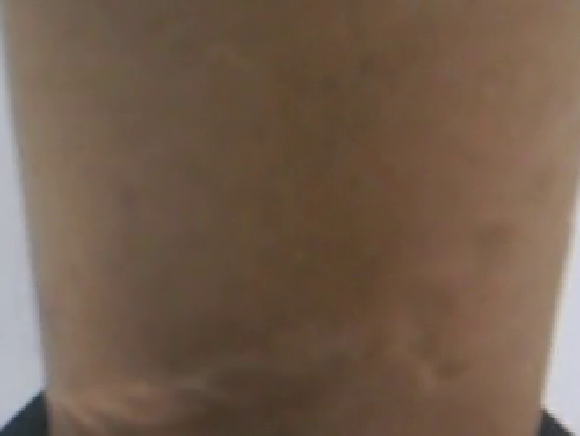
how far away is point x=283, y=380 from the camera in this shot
Point x=283, y=380 sits about 68 mm away.
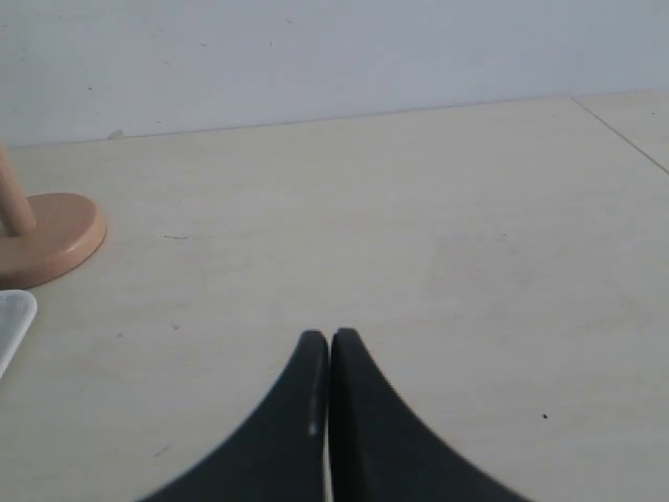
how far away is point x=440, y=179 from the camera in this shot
Point x=440, y=179 sits about 522 mm away.
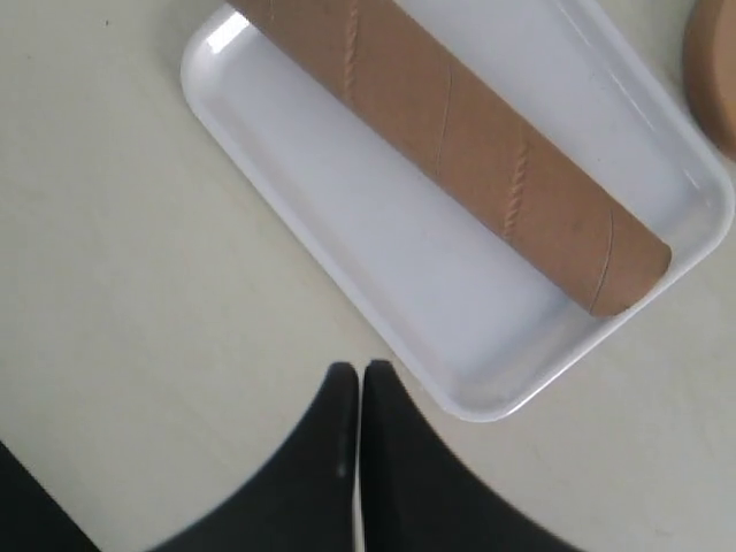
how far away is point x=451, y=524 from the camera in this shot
Point x=451, y=524 sits about 64 mm away.
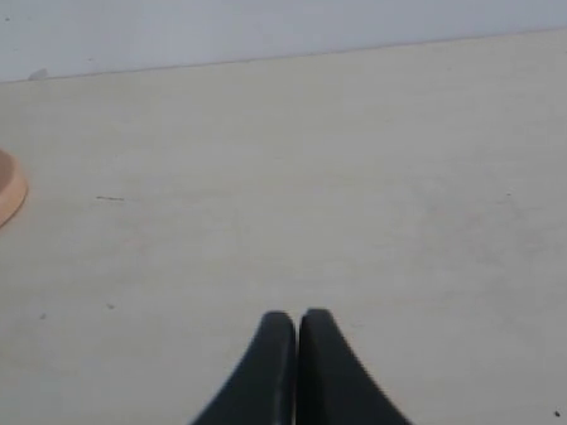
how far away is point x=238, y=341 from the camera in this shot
Point x=238, y=341 sits about 349 mm away.
